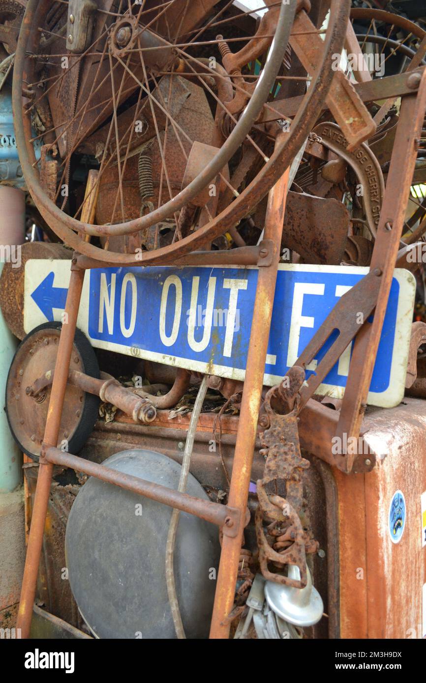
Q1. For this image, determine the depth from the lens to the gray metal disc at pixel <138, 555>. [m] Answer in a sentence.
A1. The gray metal disc at pixel <138, 555> sits about 1.32 m away.

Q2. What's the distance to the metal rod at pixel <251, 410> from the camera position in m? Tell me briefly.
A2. Roughly 1.19 m from the viewpoint.

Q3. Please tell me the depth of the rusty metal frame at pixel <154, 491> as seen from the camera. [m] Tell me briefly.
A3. 1.26 m.

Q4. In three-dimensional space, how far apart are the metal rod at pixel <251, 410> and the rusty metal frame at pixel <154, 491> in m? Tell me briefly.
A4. Close to 0.25 m.

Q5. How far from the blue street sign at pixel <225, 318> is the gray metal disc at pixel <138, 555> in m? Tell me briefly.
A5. About 0.49 m apart.

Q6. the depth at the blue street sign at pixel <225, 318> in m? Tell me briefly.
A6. 1.34 m or so.

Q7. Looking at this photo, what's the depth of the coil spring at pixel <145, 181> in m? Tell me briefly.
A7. Approximately 1.63 m.

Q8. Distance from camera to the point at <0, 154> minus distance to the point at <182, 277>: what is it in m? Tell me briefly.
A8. My estimate is 0.50 m.

